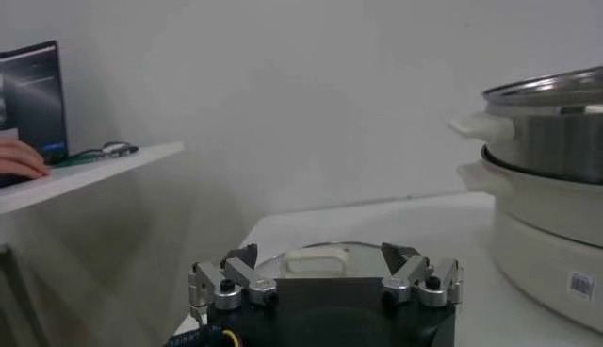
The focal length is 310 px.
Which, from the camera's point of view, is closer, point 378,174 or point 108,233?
point 378,174

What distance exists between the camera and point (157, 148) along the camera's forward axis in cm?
58.5

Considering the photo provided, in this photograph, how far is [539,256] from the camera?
0.998 feet

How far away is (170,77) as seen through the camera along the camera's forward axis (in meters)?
0.683

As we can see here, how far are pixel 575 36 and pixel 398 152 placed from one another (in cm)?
36.3

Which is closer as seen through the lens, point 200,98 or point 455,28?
point 455,28

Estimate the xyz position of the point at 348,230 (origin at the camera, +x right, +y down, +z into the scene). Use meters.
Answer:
(0.081, 0.100, 0.574)

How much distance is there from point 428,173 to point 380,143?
0.121 meters

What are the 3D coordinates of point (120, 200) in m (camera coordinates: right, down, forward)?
(-0.475, 0.061, 0.792)

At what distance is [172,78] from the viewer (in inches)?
26.87

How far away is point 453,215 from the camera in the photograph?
1.833 ft

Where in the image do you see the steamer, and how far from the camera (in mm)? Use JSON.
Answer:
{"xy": [556, 142], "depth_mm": 259}

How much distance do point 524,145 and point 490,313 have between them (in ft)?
0.581

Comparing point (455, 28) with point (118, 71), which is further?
point (118, 71)

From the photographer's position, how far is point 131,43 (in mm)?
675

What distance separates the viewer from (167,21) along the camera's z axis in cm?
65.0

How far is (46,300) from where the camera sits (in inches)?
36.77

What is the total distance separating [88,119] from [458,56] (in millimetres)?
836
